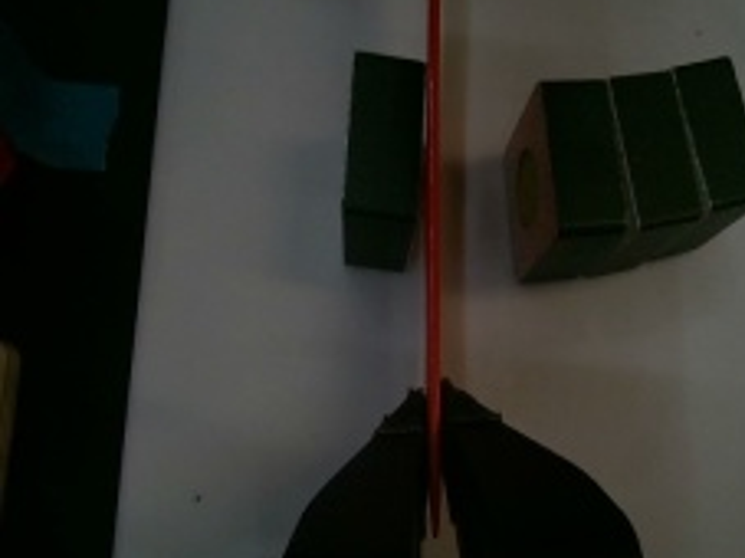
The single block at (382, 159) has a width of 1.7 centimetres.
